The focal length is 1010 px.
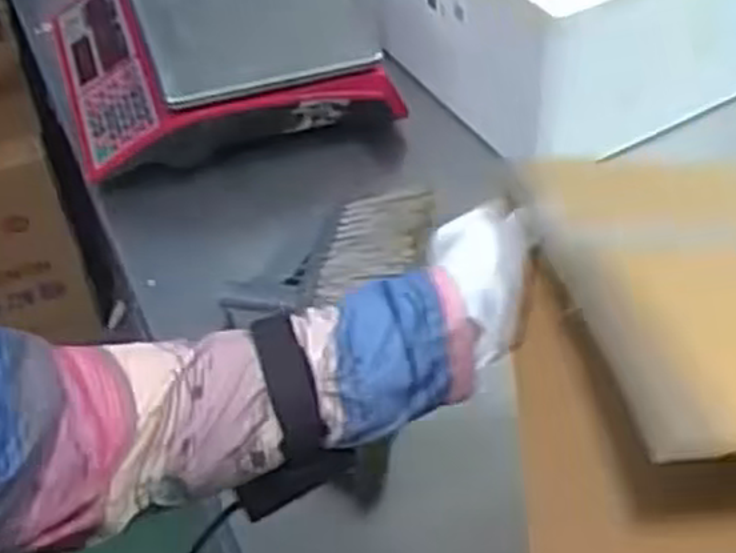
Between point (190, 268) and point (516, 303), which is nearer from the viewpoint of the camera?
point (516, 303)

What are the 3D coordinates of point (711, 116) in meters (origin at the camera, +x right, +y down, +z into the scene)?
(0.385, -0.179, 1.101)

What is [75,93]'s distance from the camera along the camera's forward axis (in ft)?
3.478

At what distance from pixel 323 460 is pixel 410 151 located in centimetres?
59.0

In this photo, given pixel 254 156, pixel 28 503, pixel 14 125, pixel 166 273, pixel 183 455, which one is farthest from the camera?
pixel 14 125

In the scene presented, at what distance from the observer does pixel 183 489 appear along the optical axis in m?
0.505

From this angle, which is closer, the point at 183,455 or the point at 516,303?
the point at 183,455

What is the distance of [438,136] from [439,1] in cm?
14.8

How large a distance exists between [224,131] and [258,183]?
0.252 ft

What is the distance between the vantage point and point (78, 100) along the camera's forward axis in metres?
1.061

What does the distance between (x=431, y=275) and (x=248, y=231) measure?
482 millimetres

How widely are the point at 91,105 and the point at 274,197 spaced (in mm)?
207

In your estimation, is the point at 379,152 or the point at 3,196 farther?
the point at 3,196

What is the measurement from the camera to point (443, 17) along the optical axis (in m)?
1.029

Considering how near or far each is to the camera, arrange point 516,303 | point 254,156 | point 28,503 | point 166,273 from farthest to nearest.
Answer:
1. point 254,156
2. point 166,273
3. point 516,303
4. point 28,503

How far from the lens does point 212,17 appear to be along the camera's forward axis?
116.4 cm

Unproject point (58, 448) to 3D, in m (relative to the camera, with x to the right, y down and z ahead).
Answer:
(-0.131, 0.073, 0.439)

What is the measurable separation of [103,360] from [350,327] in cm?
12.8

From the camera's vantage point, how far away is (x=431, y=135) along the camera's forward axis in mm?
1097

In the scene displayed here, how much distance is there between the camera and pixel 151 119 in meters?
0.981

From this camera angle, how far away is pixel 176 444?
500 mm

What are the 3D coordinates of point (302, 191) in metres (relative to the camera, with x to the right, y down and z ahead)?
(-0.068, -0.089, 1.050)

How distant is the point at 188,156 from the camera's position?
1.010m
